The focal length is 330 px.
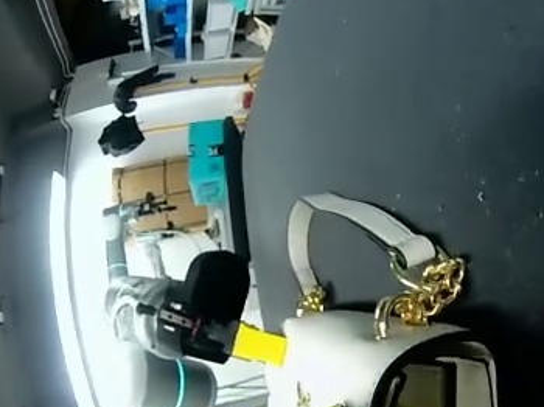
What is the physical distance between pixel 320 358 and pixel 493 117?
0.404 ft

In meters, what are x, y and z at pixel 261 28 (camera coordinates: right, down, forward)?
(-0.185, -1.492, 2.539)

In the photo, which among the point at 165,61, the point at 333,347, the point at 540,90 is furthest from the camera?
the point at 165,61

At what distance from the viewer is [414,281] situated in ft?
0.384

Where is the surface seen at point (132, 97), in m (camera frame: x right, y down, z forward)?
(-1.569, -1.213, 3.271)

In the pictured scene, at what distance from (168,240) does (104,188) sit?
4.982ft

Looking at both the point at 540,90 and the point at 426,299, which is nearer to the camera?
the point at 540,90

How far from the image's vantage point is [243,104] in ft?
12.441

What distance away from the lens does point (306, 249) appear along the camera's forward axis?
0.293 m

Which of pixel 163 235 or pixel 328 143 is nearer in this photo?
pixel 328 143

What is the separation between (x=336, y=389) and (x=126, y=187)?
364.4 centimetres

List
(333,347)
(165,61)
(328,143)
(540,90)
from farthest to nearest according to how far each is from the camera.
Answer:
(165,61) > (328,143) > (333,347) > (540,90)

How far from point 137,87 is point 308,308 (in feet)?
11.716

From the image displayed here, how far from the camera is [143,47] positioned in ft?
11.847

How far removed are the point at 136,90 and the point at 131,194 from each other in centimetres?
110.8

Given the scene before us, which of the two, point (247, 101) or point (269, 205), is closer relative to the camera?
point (269, 205)

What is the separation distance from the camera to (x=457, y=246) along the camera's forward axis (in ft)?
0.351

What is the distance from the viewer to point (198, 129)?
1481 mm

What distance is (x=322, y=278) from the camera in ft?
0.868

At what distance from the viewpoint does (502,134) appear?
8.4 cm

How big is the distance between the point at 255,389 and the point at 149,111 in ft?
9.961

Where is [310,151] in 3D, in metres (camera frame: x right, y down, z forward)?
(0.031, -0.045, 0.279)

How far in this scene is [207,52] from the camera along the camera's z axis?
10.994 ft
